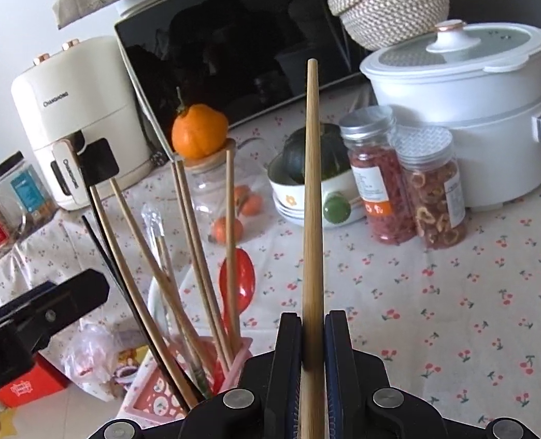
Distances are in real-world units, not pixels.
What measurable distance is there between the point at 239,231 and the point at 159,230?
28.2 centimetres

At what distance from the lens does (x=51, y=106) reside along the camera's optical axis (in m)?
0.58

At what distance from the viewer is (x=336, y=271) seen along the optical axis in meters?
0.42

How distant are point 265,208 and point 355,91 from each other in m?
0.29

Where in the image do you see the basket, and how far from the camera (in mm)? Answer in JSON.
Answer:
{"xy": [156, 404], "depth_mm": 248}

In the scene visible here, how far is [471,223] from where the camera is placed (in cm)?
39.1

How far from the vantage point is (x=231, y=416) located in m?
0.08

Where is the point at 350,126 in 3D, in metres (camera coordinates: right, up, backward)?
(0.078, 0.093, -0.368)

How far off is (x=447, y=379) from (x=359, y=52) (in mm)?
550

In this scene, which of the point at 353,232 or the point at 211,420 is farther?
the point at 353,232

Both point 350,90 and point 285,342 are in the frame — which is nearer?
point 285,342

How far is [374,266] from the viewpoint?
40.1 centimetres

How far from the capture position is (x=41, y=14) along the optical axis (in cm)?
70.6

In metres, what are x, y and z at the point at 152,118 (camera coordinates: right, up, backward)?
(-0.193, 0.161, -0.585)

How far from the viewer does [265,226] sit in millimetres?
554

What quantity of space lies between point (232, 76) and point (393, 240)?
36.9 centimetres

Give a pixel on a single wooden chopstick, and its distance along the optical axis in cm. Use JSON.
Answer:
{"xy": [312, 207], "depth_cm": 15.8}

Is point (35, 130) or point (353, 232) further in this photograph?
point (35, 130)

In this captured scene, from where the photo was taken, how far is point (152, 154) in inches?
28.20
